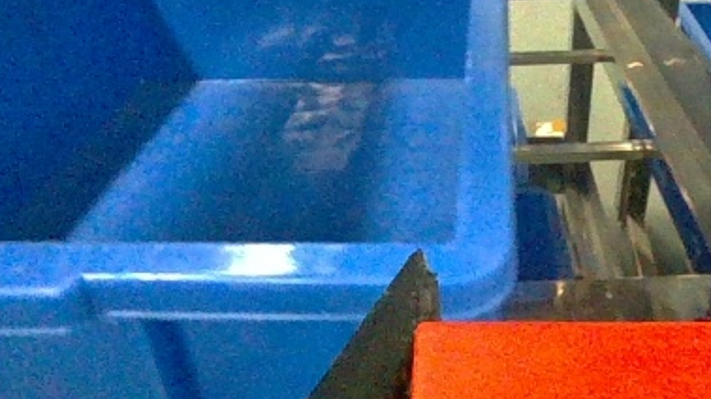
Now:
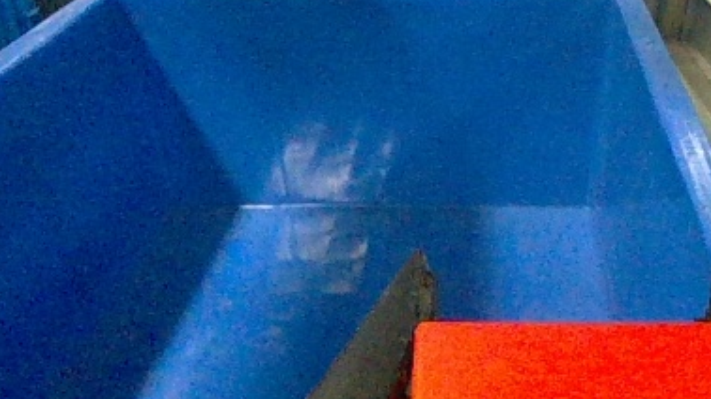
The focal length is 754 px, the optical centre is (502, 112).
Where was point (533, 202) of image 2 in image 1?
[431, 76]
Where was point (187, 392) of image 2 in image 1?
[143, 190]
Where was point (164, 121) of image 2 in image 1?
[131, 10]
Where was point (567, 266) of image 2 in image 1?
[450, 116]
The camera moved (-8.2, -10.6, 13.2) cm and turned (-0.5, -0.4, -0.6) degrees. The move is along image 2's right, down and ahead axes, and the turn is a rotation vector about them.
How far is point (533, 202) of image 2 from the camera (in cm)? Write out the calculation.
In image 1: (431, 76)
Lens distortion: small
With the camera's turn undone = (431, 76) rotated by (0.5, 0.4, 0.6) degrees = (437, 69)
Shift in y = 69 - 202 = -133 px
Pixels from centre = 69 - 112 = -43 px
Depth = (focal length * move down - pixels from centre * move ahead) / shift = (754 * (-10.6) - (-43) * 13.2) / (-133) = (-7992.4 - (-567.6)) / (-133) = -7424.8 / (-133) = 55.8 cm
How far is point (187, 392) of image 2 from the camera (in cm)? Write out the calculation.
In image 1: (143, 190)
Lens distortion: small
With the camera's turn undone = (143, 190) rotated by (0.5, 0.4, 0.6) degrees = (149, 179)
Shift in y = 179 - 392 = -213 px
Pixels from centre = 179 - 112 = 67 px
Depth = (focal length * move down - pixels from centre * move ahead) / shift = (754 * (-10.6) - 67 * 13.2) / (-213) = (-7992.4 - 884.4) / (-213) = -8876.8 / (-213) = 41.7 cm
